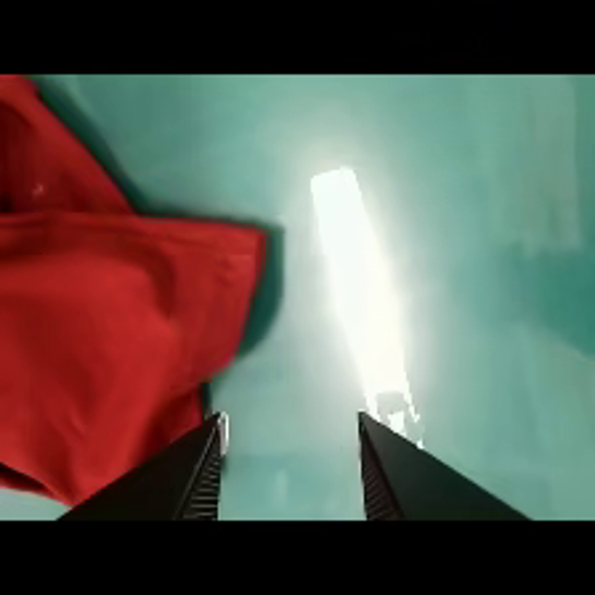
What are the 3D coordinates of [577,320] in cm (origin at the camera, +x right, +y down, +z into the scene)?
(12.1, -0.4, 23.2)

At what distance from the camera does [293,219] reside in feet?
0.89

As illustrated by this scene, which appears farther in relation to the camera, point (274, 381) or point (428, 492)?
point (274, 381)

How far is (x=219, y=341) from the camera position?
29.5 centimetres

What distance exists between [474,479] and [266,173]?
0.535 ft

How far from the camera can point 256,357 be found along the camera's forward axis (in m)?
0.30

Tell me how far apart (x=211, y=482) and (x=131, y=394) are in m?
0.18

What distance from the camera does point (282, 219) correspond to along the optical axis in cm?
27.4

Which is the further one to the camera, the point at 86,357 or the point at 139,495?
the point at 86,357

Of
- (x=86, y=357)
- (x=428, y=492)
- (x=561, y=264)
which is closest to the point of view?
(x=428, y=492)

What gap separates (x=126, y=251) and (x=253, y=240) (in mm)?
67

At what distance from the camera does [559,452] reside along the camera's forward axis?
249 mm

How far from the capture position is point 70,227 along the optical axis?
12.30 inches

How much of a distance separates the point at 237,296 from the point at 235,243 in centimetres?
2.5

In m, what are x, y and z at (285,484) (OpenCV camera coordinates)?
(0.014, 0.080, 0.314)

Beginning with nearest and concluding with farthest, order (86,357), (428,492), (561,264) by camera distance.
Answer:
1. (428,492)
2. (561,264)
3. (86,357)

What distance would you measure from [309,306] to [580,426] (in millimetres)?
121

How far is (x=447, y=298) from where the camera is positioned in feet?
0.82

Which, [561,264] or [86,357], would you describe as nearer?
[561,264]

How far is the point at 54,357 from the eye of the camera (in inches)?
12.95

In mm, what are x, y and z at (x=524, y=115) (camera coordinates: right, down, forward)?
(97, -78, 222)

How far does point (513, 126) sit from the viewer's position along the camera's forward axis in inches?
8.84

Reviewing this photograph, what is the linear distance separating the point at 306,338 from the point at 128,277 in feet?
0.30
